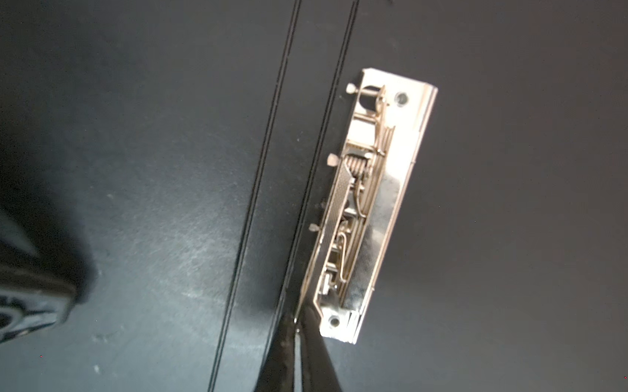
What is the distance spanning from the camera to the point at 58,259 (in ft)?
0.311

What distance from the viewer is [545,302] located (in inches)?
4.57

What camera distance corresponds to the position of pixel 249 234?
0.330 feet

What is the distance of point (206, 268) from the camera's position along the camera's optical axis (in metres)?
0.102

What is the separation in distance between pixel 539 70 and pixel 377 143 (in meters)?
0.065

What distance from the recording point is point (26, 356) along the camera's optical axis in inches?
4.00

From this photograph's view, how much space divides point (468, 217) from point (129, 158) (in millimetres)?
134

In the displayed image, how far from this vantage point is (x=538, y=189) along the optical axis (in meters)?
0.105

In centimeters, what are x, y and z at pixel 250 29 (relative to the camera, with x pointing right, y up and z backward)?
(-2.2, 5.5, -8.3)

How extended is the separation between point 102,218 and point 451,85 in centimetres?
14.1

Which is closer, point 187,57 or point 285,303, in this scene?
point 187,57

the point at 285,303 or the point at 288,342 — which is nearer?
the point at 288,342

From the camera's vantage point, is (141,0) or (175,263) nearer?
(141,0)

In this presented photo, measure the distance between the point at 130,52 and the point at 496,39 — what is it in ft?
0.426

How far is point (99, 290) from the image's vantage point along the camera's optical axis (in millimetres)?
99

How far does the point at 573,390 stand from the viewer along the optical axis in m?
0.124

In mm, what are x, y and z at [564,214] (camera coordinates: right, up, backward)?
(100, -6, -108)

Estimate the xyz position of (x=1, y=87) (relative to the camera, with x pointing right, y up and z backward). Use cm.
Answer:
(-11.0, 3.6, -7.8)

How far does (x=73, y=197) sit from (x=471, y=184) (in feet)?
0.506

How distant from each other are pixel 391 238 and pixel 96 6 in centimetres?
13.4

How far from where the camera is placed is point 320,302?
9.7 centimetres
